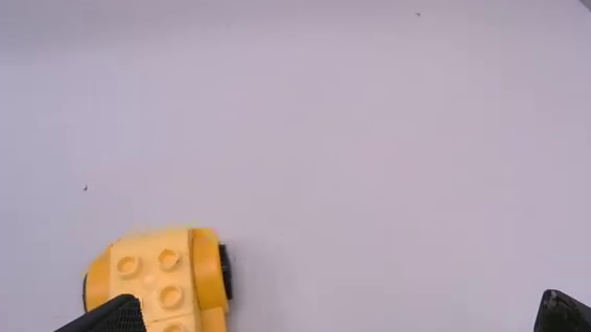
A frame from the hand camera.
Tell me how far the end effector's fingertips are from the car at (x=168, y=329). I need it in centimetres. approximately 9.2 centimetres
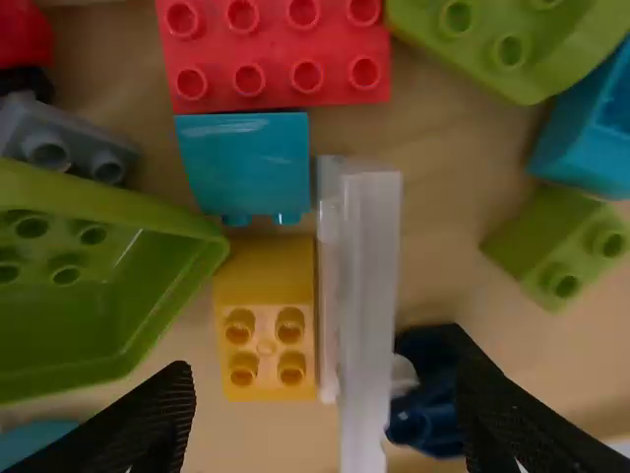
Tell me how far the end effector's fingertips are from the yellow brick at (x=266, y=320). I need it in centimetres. approximately 3.2 centimetres
